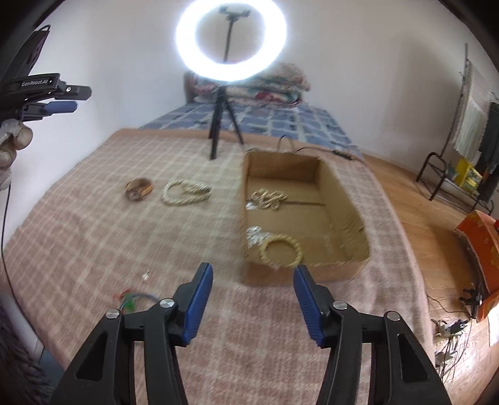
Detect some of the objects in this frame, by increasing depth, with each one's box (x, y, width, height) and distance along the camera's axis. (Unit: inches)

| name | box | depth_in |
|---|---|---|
| brown bracelet | [125, 178, 28, 23] | 13.1 |
| cardboard box | [242, 151, 127, 135] | 13.6 |
| gold chain | [249, 188, 39, 22] | 13.9 |
| white braided necklace | [162, 180, 49, 25] | 14.6 |
| black tripod | [209, 7, 41, 153] | 17.2 |
| folded floral blanket | [193, 62, 117, 45] | 37.3 |

